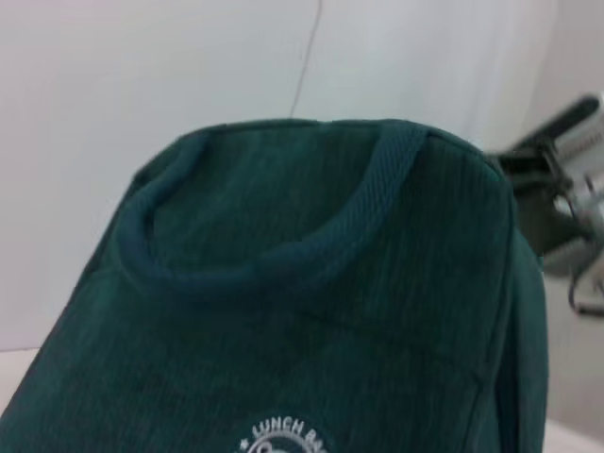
Input: Would you say the surface at column 554, row 74 lies more than 230 centimeters from where the camera is? (yes/no)
Output: no
Input: how far is it the surface at column 525, row 72 to the surface at column 115, row 69
Round it. Tell me briefly.
Output: Approximately 121 centimeters.
Input: Measure the surface at column 55, row 221 to the surface at column 360, row 106, straight line. Round it. Tell me briefly.
Output: That's roughly 46 centimeters.
Input: How far is the surface at column 38, row 94 from me, looking through this camera? Round it. Tell me briefly.
Output: Close to 42 centimeters.
